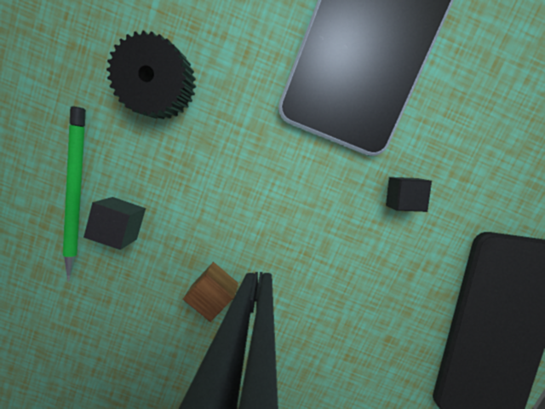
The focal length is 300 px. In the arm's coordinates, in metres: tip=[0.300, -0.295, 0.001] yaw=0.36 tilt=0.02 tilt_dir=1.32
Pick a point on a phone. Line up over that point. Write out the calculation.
Phone: at (360, 68)
Going straight down, the gripper lands at: (263, 246)
Error right in the image ≈ 0.063 m
Error up in the image ≈ 0.116 m
Image right, in the arm's axes = (cos(yaw), sin(yaw)) = (cos(0.36), sin(0.36)) = (0.936, 0.352)
Image up, in the arm's axes = (-sin(yaw), cos(yaw)) = (-0.352, 0.936)
Move = error right × image right + error up × image up = 0.063 × (0.936, 0.352) + 0.116 × (-0.352, 0.936) = (0.018, 0.131) m
Goal = tip + move = (0.300, -0.295) + (0.018, 0.131) = (0.318, -0.164) m
Distance to move = √(0.018² + 0.131²) = 0.132 m
Already lined up (within 0.02 m)? 0.132 ≥ 0.02, so no
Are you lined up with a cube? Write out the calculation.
Cube: at (211, 291)
Going straight down, the gripper lands at: (263, 246)
Error right in the image ≈ -0.033 m
Error up in the image ≈ -0.023 m
Image right, in the arm's axes = (cos(yaw), sin(yaw)) = (cos(0.36), sin(0.36)) = (0.936, 0.352)
Image up, in the arm's axes = (-sin(yaw), cos(yaw)) = (-0.352, 0.936)
Move = error right × image right + error up × image up = -0.033 × (0.936, 0.352) + (-0.023) × (-0.352, 0.936) = (-0.023, -0.033) m
Goal = tip + move = (0.300, -0.295) + (-0.023, -0.033) = (0.277, -0.328) m
Distance to move = √((-0.023)² + (-0.033)²) = 0.040 m
Lined up (within 0.02 m)? 0.040 ≥ 0.02, so no
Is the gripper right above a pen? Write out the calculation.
Pen: at (73, 186)
Going straight down, the gripper lands at: (263, 246)
Error right in the image ≈ -0.126 m
Error up in the image ≈ 0.046 m
Image right, in the arm's axes = (cos(yaw), sin(yaw)) = (cos(0.36), sin(0.36)) = (0.936, 0.352)
Image up, in the arm's axes = (-sin(yaw), cos(yaw)) = (-0.352, 0.936)
Move = error right × image right + error up × image up = -0.126 × (0.936, 0.352) + 0.046 × (-0.352, 0.936) = (-0.134, -0.001) m
Goal = tip + move = (0.300, -0.295) + (-0.134, -0.001) = (0.166, -0.296) m
Distance to move = √((-0.134)² + (-0.001)²) = 0.134 m
Lined up (within 0.02 m)? 0.134 ≥ 0.02, so no
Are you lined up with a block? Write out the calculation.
Block: at (114, 222)
Going straight down, the gripper lands at: (263, 246)
Error right in the image ≈ -0.092 m
Error up in the image ≈ 0.025 m
Image right, in the arm's axes = (cos(yaw), sin(yaw)) = (cos(0.36), sin(0.36)) = (0.936, 0.352)
Image up, in the arm's axes = (-sin(yaw), cos(yaw)) = (-0.352, 0.936)
Move = error right × image right + error up × image up = -0.092 × (0.936, 0.352) + 0.025 × (-0.352, 0.936) = (-0.095, -0.009) m
Goal = tip + move = (0.300, -0.295) + (-0.095, -0.009) = (0.205, -0.304) m
Distance to move = √((-0.095)² + (-0.009)²) = 0.095 m
Lined up (within 0.02 m)? 0.095 ≥ 0.02, so no
